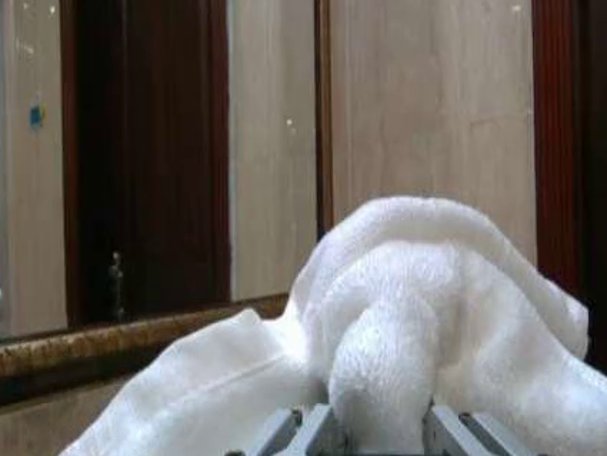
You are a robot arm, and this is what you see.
How far from the camera would you say point x=102, y=338 is? [feet] A rough figure will do.
Answer:
It's 2 feet away.
Find the real distance, not the image one, between point x=123, y=83 and point x=102, y=338. [feet] A rough figure will do.
Answer:
Approximately 4 feet.
What's the camera's distance to point x=3, y=165? [feet] A rough figure will do.
Answer:
Somewhere near 6 feet.
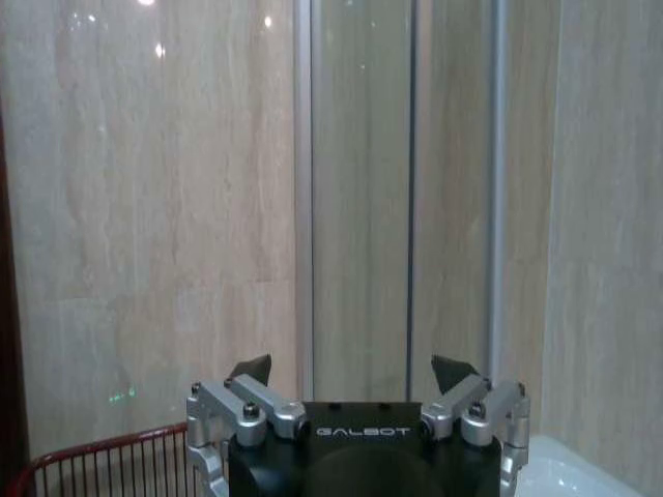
How far from the camera would you say point x=223, y=172 is? [feet] A rough figure will do.
Answer:
It's 2 feet away.
Find the real distance, not the image one, between point x=637, y=79 and point x=454, y=373. [feet] A rough figure will do.
Answer:
Approximately 4 feet.
What's the camera's distance to point x=637, y=79? [feet] A rough figure will do.
Answer:
Somewhere near 3 feet.
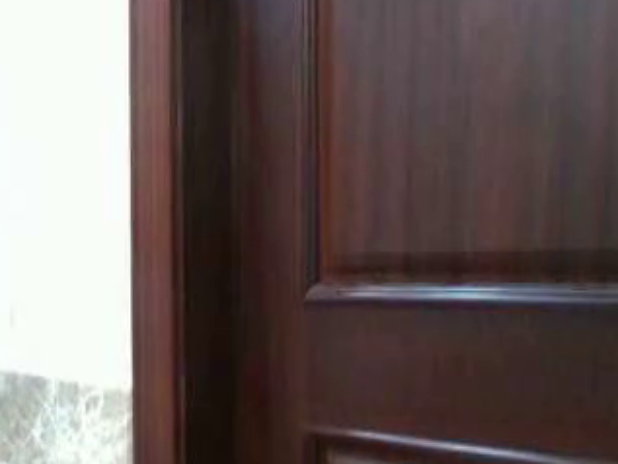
How far from the camera would you say point x=24, y=449 is? [feet] A rough figure will do.
Answer:
It's 3 feet away.
Find the real distance, not the image one, between point x=24, y=449 and point x=371, y=133. [feet] A rough figure will do.
Answer:
Approximately 2 feet.
What's the camera's distance to point x=498, y=344? [feet] A rough figure will do.
Answer:
Somewhere near 2 feet.
